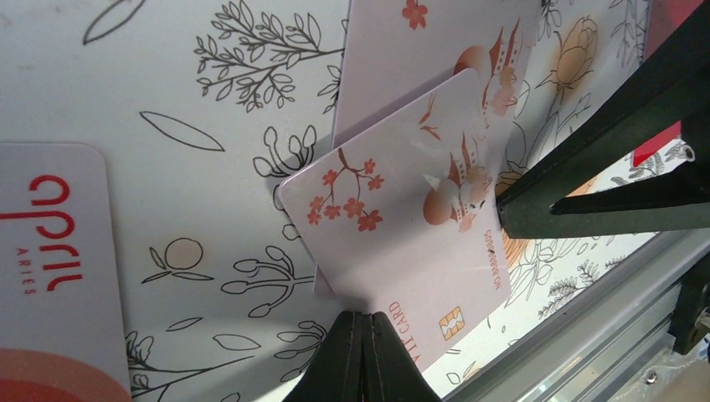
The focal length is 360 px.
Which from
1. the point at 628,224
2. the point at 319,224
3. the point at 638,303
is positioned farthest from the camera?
the point at 638,303

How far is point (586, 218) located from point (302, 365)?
0.091 metres

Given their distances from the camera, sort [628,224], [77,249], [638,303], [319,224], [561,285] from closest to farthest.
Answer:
[77,249] < [319,224] < [628,224] < [561,285] < [638,303]

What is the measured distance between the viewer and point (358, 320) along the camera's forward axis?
89 mm

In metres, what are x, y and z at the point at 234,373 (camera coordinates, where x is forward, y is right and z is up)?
(0.083, -0.028, -0.040)

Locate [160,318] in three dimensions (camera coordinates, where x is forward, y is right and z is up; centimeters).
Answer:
(7.0, -3.8, -2.3)

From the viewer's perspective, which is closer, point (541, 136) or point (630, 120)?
point (630, 120)

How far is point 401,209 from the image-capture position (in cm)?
9.0

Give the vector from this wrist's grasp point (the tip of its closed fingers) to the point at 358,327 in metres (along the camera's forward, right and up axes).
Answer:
(-0.010, -0.001, 0.005)

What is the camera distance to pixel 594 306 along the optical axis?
172mm

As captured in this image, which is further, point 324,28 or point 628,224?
point 628,224

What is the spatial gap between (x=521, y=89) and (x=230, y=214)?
0.267 ft

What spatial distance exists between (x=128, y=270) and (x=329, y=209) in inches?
1.57

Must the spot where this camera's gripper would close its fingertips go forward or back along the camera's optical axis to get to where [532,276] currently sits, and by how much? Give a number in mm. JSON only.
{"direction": "forward", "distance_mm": 39}

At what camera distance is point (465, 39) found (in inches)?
3.28

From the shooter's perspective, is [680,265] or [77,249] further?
[680,265]

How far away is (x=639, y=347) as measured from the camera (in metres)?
0.217

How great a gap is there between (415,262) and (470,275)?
0.085ft

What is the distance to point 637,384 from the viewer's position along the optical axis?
0.231 metres

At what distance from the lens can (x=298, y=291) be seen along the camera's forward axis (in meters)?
0.084

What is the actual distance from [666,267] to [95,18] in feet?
0.847

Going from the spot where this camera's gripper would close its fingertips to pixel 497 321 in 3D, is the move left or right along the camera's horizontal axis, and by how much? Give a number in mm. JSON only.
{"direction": "right", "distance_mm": 50}

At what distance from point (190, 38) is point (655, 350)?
0.307 m

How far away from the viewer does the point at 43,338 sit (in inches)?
2.42

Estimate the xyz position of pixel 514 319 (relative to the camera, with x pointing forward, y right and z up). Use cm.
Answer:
(13.9, 6.1, -4.6)

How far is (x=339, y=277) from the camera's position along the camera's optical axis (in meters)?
0.088

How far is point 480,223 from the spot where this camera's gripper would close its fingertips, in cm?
4.6
